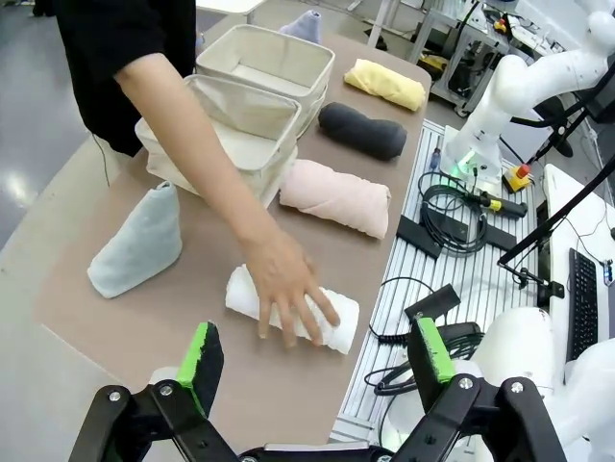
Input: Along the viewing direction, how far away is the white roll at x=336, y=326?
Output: ~51.3 centimeters
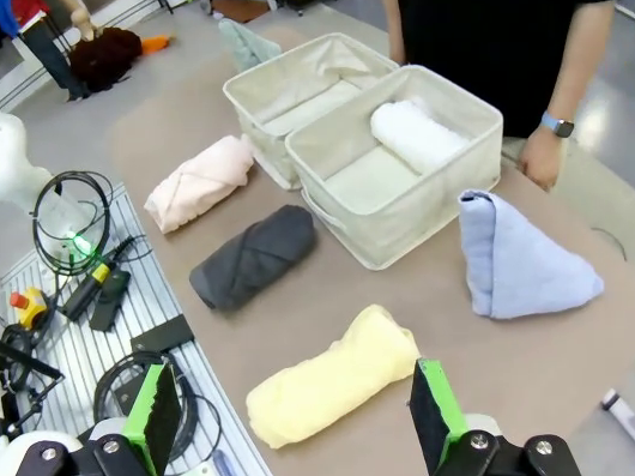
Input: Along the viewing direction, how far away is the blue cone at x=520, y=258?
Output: ~48.9 centimeters
